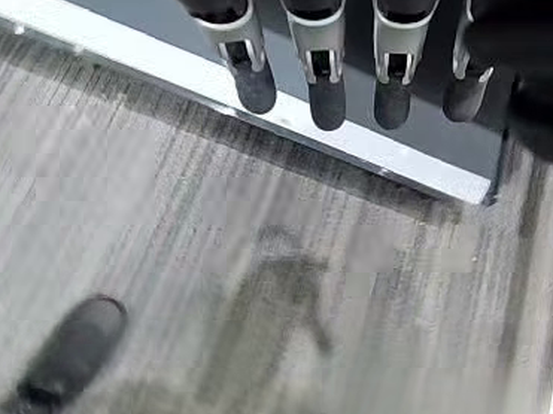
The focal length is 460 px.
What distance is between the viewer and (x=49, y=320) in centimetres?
50.9

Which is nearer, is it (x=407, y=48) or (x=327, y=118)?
(x=407, y=48)

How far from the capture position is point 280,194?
0.53m

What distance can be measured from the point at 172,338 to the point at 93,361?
7.0cm

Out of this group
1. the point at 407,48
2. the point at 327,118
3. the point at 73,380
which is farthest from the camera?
the point at 73,380

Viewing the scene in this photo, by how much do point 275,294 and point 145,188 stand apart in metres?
0.18

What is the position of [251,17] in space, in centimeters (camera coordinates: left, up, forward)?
(0.7, 5.2, 12.8)

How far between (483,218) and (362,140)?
212 mm

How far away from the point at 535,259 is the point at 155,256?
1.422 ft

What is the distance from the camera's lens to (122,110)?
53.5 centimetres

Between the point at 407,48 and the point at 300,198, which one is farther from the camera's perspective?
the point at 300,198

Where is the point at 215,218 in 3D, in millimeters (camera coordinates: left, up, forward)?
(64, -11, 525)

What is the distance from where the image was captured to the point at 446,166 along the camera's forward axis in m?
0.42

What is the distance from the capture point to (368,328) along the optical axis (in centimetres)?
51.3

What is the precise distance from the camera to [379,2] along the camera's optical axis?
128mm

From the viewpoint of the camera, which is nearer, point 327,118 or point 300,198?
point 327,118

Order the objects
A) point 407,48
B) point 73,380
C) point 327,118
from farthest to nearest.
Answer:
point 73,380 > point 327,118 > point 407,48

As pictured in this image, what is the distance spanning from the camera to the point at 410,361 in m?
0.51

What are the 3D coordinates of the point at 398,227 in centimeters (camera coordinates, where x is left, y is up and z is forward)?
(-14.2, -2.4, 52.9)

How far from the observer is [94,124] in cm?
53.1

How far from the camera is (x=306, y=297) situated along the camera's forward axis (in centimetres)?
51.6

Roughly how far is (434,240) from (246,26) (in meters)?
0.45

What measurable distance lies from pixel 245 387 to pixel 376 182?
26.1 cm
